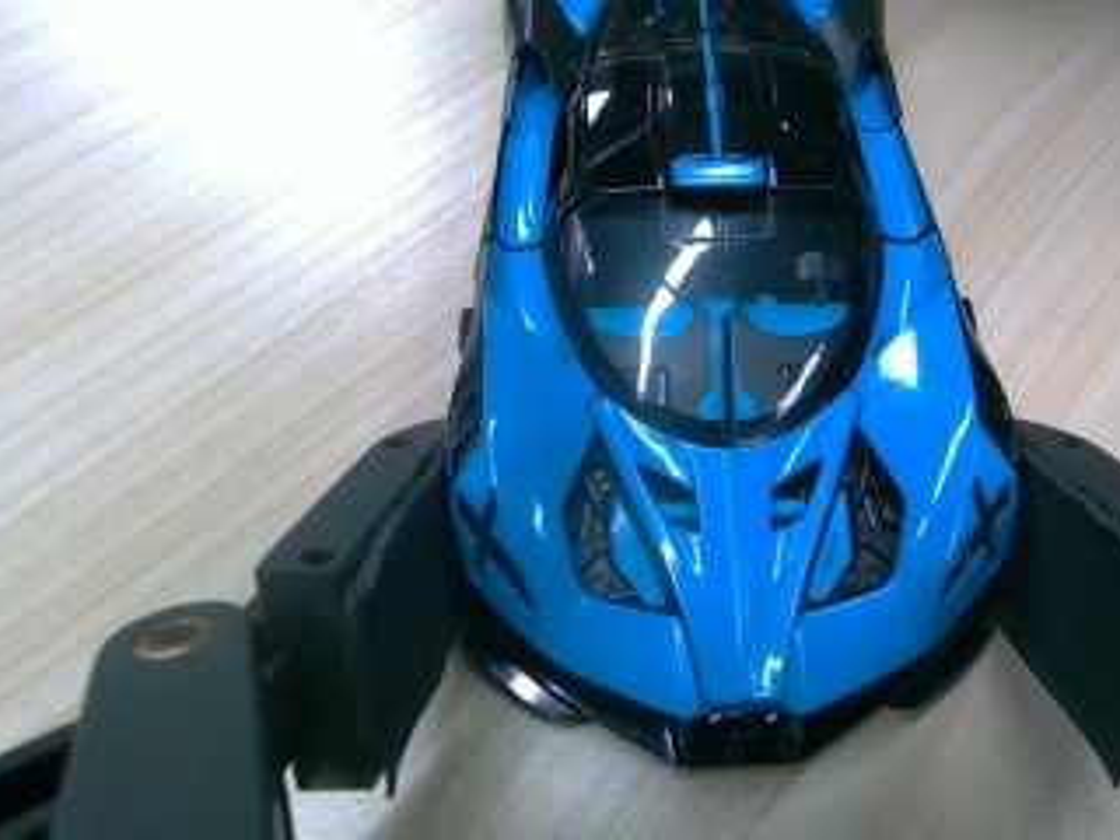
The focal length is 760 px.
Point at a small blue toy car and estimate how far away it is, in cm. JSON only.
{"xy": [729, 456], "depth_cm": 7.9}
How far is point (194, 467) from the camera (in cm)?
11.4
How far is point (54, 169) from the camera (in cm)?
14.5
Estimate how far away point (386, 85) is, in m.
0.158
